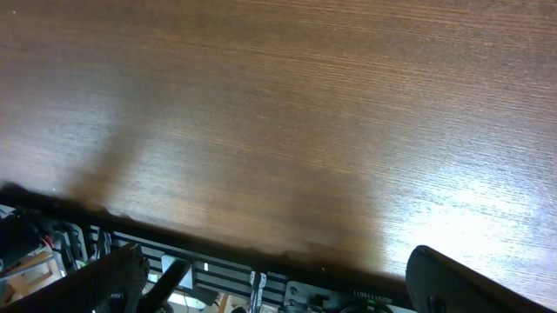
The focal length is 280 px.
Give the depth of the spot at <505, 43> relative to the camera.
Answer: 23 centimetres.
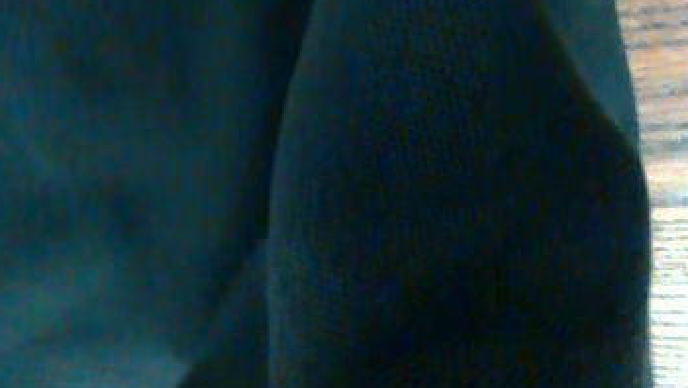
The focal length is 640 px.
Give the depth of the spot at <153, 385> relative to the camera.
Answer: 18 centimetres.
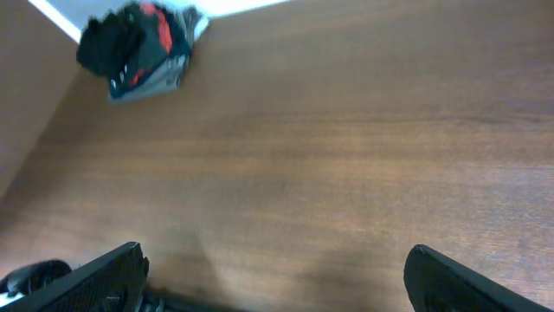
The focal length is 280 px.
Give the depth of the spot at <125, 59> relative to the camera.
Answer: 72 centimetres.
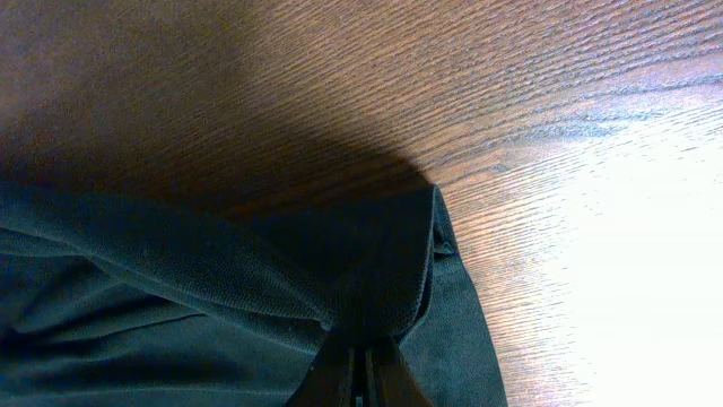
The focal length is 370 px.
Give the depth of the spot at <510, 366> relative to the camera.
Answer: 20 centimetres.
